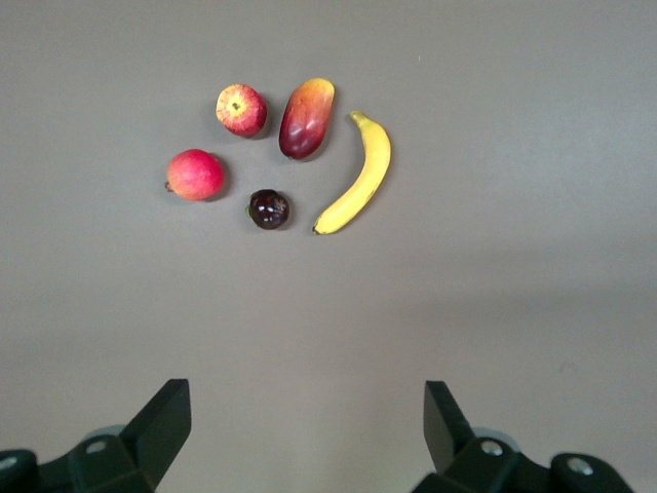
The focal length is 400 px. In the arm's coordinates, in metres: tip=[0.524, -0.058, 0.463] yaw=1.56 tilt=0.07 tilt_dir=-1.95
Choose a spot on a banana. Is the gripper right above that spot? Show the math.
Banana: at (347, 205)
Spot straight below the gripper: (344, 271)
Offset right in the image ≈ 0.007 m
Offset up in the image ≈ 0.101 m
Image right, in the arm's axes = (cos(yaw), sin(yaw)) = (cos(1.56), sin(1.56)) = (0.011, 1.000)
Image up, in the arm's axes = (-sin(yaw), cos(yaw)) = (-1.000, 0.011)
Move = offset right × image right + offset up × image up = 0.007 × (0.011, 1.000) + 0.101 × (-1.000, 0.011) = (-0.101, 0.008) m
New position = tip + move = (0.524, -0.058) + (-0.101, 0.008) = (0.423, -0.050) m
Distance to move = √((-0.101)² + 0.008²) = 0.101 m
Lined up (within 0.02 m)? 0.101 ≥ 0.02, so no
